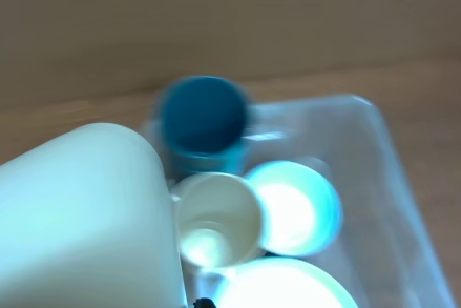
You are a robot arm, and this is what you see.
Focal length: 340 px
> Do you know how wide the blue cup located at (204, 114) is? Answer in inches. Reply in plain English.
The physical width of the blue cup located at (204, 114) comes out to 3.4 inches.
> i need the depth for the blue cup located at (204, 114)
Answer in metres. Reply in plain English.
The estimated depth of the blue cup located at (204, 114) from the camera is 0.360 metres.
